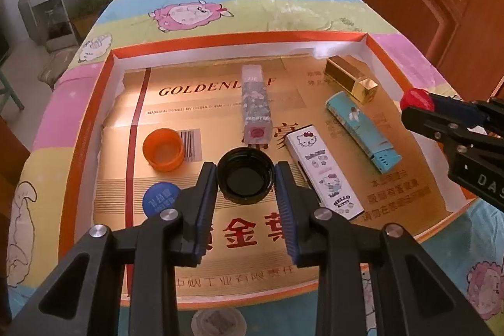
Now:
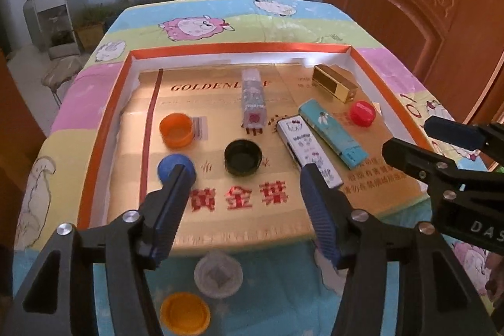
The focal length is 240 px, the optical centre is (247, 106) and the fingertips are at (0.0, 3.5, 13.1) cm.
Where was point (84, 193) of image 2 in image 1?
[62, 229]
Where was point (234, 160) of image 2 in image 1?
[235, 178]
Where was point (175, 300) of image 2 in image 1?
out of view
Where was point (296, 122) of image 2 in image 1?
[308, 135]
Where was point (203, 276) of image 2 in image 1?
[201, 322]
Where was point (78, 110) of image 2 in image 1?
[58, 123]
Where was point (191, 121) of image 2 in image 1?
[181, 137]
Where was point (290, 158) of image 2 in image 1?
[303, 181]
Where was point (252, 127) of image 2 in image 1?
[255, 142]
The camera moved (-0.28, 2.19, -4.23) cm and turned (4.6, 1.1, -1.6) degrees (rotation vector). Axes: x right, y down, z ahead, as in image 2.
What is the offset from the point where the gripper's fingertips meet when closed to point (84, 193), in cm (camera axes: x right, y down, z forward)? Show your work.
In image 1: (62, 229)
Lens distortion: too large to triangulate
Depth by eye ≈ 13.0 cm
Right of the camera ≈ -11.3 cm
Down from the camera ≈ 6.0 cm
Offset = (right, down, depth) − fingertips = (-11.3, 6.0, 13.0) − (0.0, 3.5, 13.1) = (-11.3, 2.5, -0.1) cm
Would the fingertips close on that exact spot? no
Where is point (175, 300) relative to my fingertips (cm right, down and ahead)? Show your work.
In image 1: out of view, so can't triangulate
Depth by eye ≈ 10.6 cm
Right of the camera ≈ -4.4 cm
Down from the camera ≈ 11.9 cm
Offset = (right, down, depth) − fingertips = (-4.4, 11.9, 10.6) − (0.0, 3.5, 13.1) = (-4.4, 8.4, -2.5) cm
Would the fingertips close on that exact spot? no
